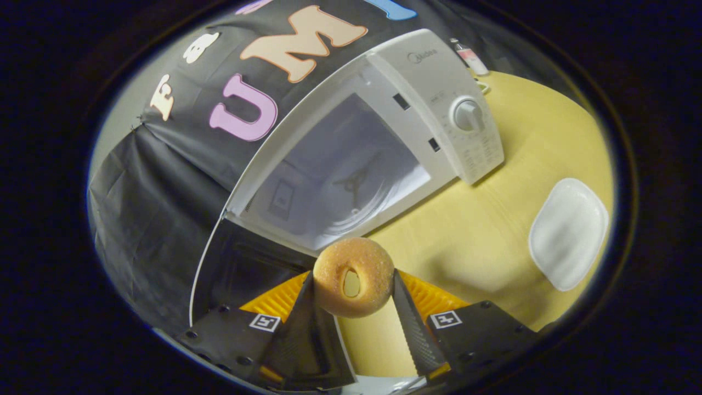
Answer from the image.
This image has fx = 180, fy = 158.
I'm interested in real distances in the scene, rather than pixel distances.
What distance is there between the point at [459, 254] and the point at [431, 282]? about 6.2 cm
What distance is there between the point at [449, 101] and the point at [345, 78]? about 11.3 cm
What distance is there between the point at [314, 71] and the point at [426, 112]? about 50.6 cm
